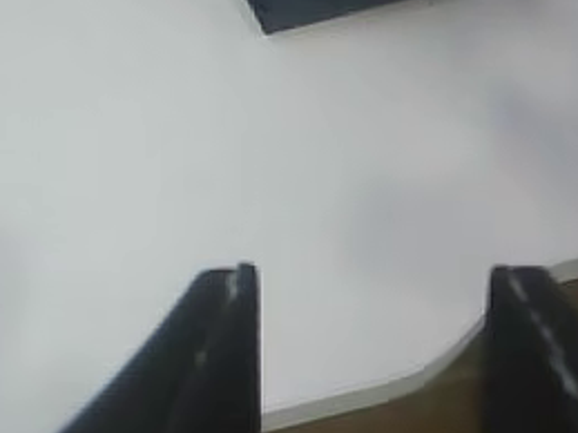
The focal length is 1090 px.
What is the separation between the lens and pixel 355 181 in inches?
13.95

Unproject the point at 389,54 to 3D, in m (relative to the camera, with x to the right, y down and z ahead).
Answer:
(0.035, -0.055, 0.374)

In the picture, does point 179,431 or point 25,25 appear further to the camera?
point 25,25

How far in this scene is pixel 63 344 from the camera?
331 mm

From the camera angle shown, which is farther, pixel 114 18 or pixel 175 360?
pixel 114 18

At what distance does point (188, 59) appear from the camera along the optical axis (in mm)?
373

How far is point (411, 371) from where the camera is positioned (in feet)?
1.08

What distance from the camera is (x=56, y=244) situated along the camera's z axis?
0.34 meters

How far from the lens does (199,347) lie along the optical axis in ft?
0.33

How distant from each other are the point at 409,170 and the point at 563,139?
5.4 centimetres

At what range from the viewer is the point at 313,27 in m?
0.38

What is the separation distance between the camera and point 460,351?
0.33 metres

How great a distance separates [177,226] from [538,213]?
11.4 centimetres

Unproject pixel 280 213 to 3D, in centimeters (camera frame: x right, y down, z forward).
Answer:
(-0.3, -0.1, 34.9)

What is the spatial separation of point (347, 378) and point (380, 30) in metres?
0.12

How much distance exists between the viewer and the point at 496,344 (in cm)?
11.0

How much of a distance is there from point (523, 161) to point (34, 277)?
0.16 meters

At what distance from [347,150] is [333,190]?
1.5 centimetres

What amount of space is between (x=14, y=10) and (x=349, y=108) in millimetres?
122

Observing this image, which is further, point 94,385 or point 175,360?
point 94,385

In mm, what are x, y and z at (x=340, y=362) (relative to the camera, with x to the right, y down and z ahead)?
(15, 42, 329)
